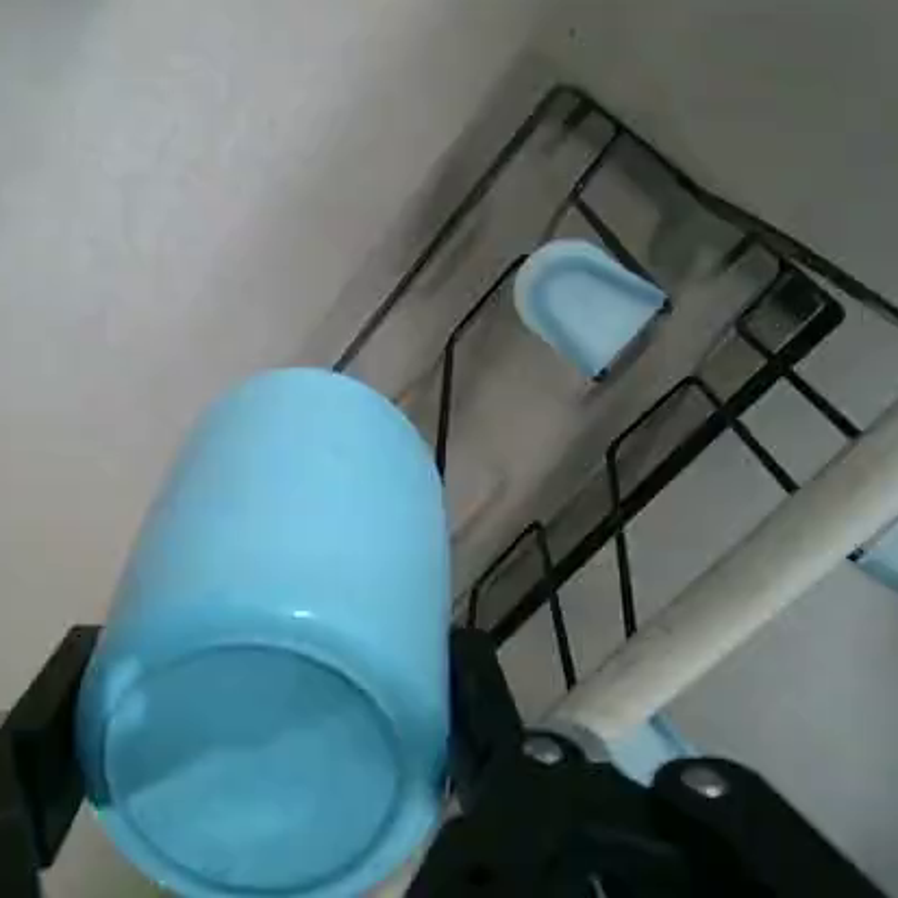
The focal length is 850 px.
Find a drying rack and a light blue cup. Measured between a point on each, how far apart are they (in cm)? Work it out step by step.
Drying rack: pixel (755, 355), depth: about 31.4 cm
Light blue cup: pixel (264, 701), depth: about 11.5 cm
Difference in the image plane: about 17.7 cm
Depth difference = 31.4 - 11.5 = 19.9 cm
Straight-line distance = sqrt(difference in the image plane^2 + depth difference^2) = sqrt(17.7^2 + 19.9^2) = 26.6 cm
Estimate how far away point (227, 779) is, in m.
0.118
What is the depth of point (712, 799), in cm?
9.4
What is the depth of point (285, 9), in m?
0.285
